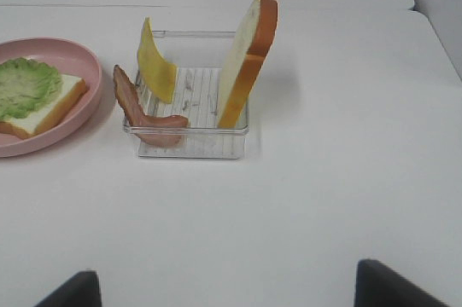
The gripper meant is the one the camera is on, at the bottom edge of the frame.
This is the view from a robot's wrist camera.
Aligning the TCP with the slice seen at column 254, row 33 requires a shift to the right.
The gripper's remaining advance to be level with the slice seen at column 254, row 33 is 0.34 m.
